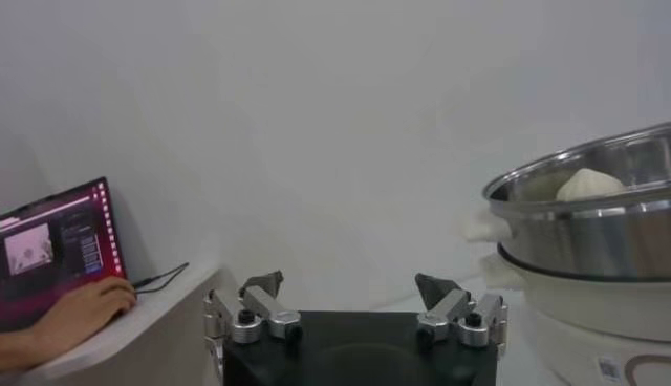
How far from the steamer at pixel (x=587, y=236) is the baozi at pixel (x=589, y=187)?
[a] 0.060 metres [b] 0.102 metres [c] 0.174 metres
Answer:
c
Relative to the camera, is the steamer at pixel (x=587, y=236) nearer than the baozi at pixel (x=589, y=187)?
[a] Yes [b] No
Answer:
a
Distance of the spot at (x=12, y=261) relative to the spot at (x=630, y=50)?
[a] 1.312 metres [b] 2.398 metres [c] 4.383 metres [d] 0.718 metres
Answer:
a
